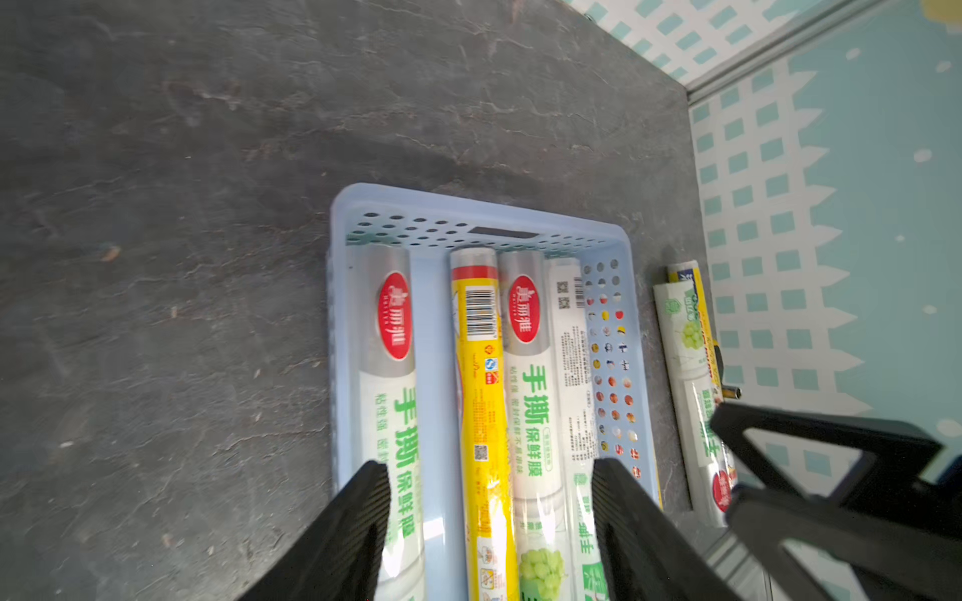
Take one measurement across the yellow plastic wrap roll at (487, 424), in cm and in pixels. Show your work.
Actual size: about 3.6 cm
Opposite edges: (460, 426), (506, 423)
Size in the image = sqrt((506 - 460)^2 + (426 - 423)^2) = 46 px
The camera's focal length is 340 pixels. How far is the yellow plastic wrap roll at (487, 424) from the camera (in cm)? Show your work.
Depth = focal length * actual size / size in the image = 340 * 3.6 / 46 = 26.6 cm
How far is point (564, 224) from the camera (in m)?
0.266
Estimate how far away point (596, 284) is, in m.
0.324
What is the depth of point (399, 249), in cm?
22.9
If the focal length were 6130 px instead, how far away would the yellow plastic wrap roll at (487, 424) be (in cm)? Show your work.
Depth = focal length * actual size / size in the image = 6130 * 3.6 / 46 = 479.7 cm
